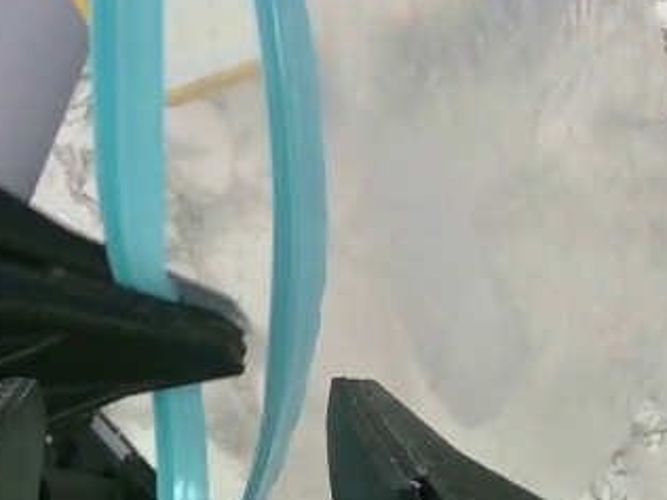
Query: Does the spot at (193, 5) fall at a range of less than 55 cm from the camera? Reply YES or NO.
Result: YES
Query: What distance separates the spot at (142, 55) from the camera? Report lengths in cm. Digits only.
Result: 16.7
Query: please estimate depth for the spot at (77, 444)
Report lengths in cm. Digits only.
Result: 60.2
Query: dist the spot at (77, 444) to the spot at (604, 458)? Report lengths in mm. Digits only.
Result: 358
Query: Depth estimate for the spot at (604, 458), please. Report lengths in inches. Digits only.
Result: 15.3
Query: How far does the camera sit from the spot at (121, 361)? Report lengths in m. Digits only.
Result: 0.186
